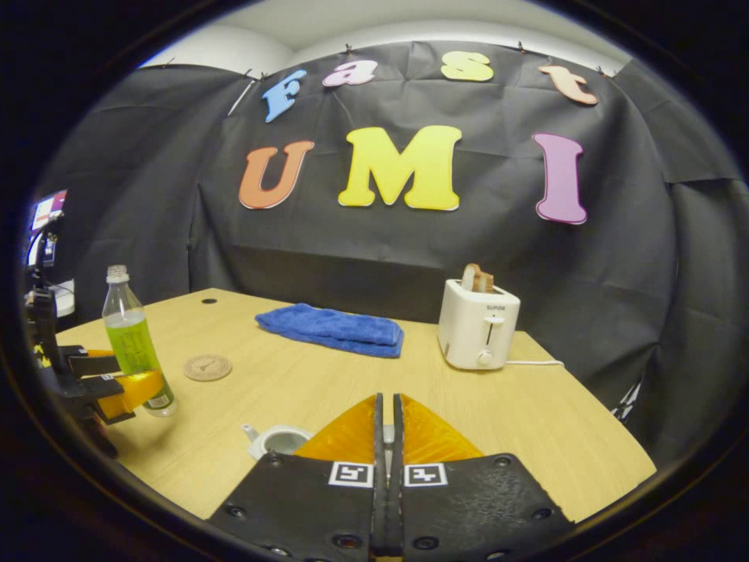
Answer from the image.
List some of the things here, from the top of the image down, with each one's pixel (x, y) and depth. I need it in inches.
- yellow letter: [428, 155]; 24.5 in
- orange letter: [251, 194]; 30.7 in
- pink letter: [560, 203]; 20.4 in
- white toaster: [476, 330]; 17.4 in
- blue towel: [368, 335]; 21.5 in
- round wooden coaster: [204, 368]; 12.7 in

